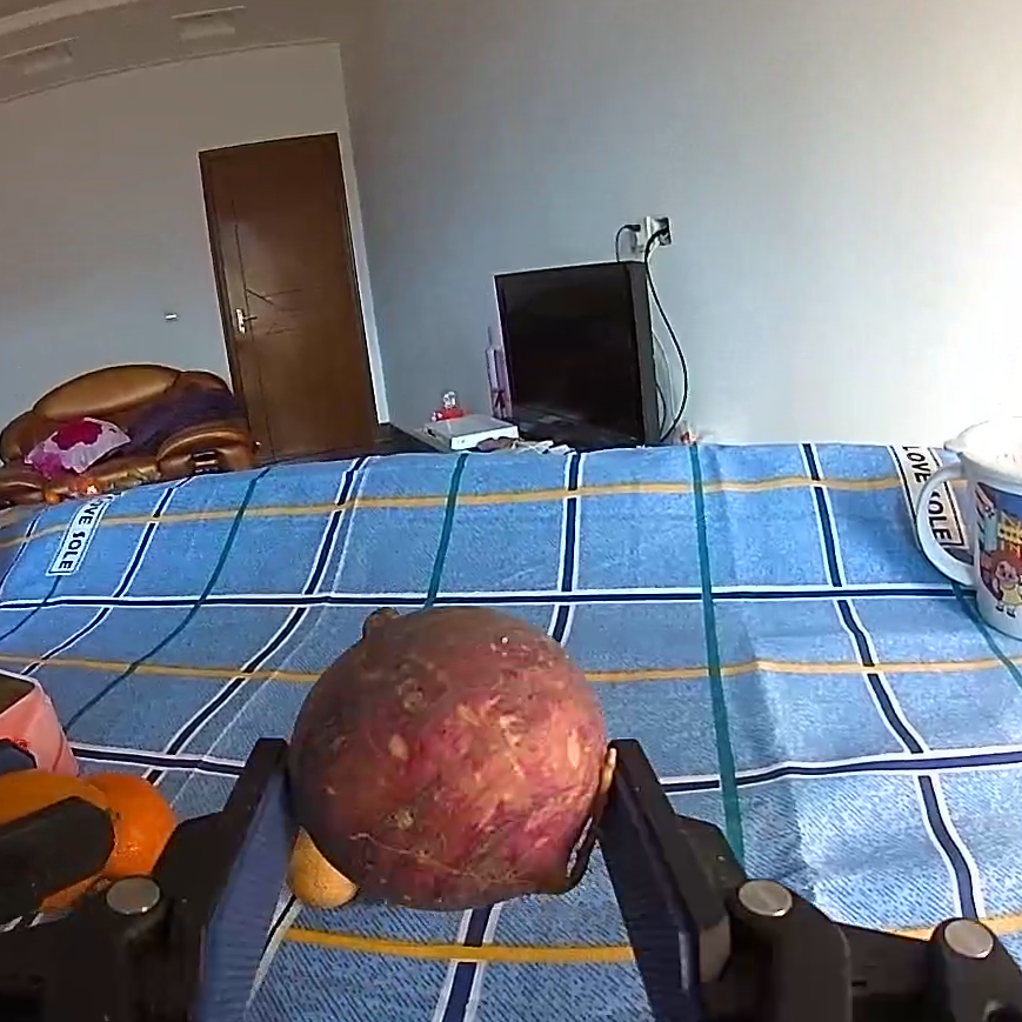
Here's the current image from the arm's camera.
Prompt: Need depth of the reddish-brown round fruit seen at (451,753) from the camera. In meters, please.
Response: roughly 0.094 meters

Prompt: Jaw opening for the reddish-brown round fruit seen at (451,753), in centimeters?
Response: roughly 4.9 centimeters

